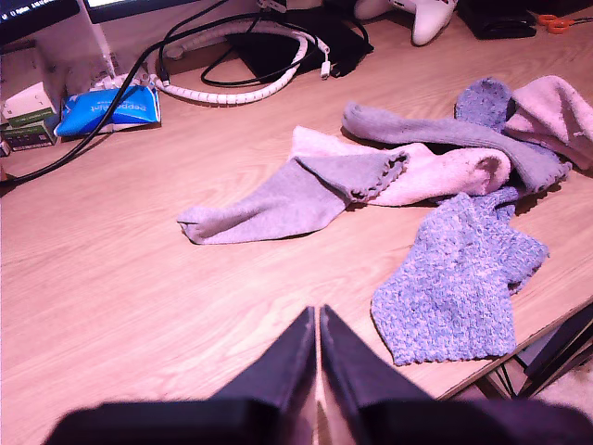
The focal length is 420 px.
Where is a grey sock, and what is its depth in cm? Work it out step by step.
Pixel: (367, 122)
Edges: (346, 107), (561, 176)
Span in pixels = √((561 - 346)² + (176 - 107)²) = 226 px
Physical span ≈ 22.4 cm
Depth = focal length · physical span / span in pixels = 420 · 22.4 / 226 = 41.6 cm
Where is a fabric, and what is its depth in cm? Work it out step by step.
Pixel: (443, 308)
Edges: (449, 199), (468, 359)
Span in pixels = √((468 - 449)² + (359 - 199)²) = 161 px
Physical span ≈ 12.2 cm
Depth = focal length · physical span / span in pixels = 420 · 12.2 / 161 = 31.8 cm
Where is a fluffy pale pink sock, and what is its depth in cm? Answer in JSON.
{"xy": [552, 118], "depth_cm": 41.7}
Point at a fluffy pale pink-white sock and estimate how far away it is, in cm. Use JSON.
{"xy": [474, 171], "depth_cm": 36.9}
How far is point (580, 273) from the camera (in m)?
0.35
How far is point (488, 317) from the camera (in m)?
0.29
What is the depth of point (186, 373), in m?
0.30
